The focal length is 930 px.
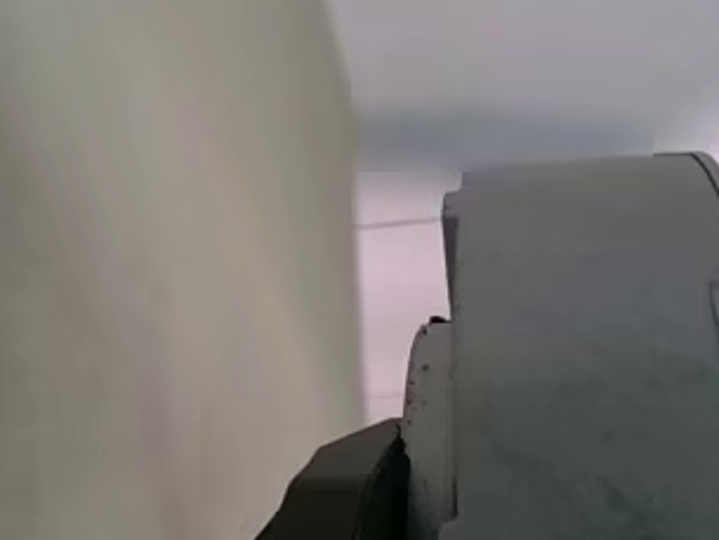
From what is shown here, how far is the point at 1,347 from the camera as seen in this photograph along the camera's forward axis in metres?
0.193

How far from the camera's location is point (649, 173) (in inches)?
3.64

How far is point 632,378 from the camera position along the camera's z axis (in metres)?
0.077

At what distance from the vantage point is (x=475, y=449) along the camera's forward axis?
75mm

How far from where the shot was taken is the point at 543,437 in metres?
0.075

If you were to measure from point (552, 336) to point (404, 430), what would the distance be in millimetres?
18

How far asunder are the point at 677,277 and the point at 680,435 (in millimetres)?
17

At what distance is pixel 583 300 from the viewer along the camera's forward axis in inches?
3.28

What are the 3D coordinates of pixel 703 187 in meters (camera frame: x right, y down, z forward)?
(0.034, -0.008, 0.090)

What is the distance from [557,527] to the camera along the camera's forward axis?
70 mm

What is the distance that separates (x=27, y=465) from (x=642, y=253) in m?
0.148

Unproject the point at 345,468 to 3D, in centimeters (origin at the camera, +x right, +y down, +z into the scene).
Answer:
(-0.1, 1.7, 8.1)

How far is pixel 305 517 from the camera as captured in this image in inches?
2.89

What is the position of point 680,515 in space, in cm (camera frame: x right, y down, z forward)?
(2.5, 1.9, 6.9)

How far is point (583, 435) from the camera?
7.4 cm
